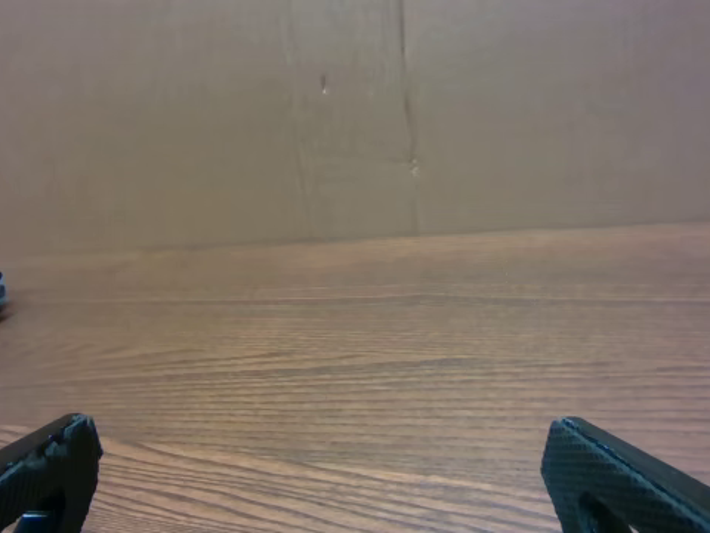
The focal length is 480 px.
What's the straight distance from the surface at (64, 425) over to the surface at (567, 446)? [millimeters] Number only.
91

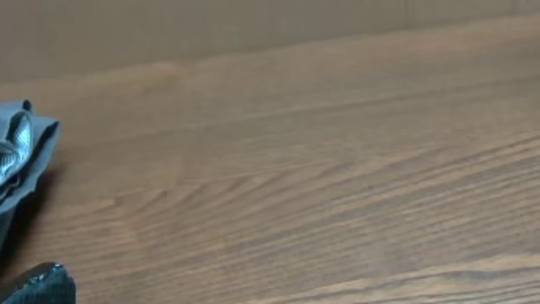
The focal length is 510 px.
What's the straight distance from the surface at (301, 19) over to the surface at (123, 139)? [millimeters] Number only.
256

